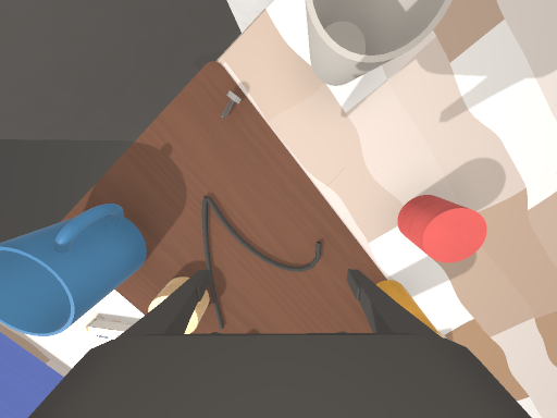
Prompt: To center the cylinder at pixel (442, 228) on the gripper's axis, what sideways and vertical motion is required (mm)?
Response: 135 mm right / 3 mm up

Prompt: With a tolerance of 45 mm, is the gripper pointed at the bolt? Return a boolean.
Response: false

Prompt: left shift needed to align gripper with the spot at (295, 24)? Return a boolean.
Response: false

